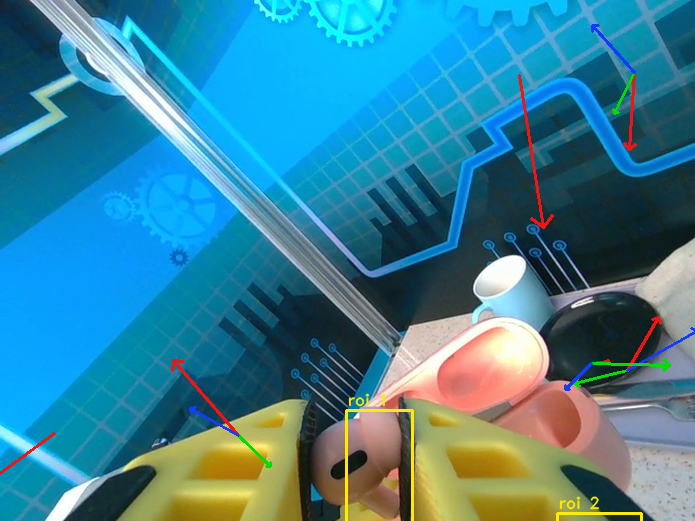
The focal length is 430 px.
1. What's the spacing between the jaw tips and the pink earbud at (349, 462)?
11 mm
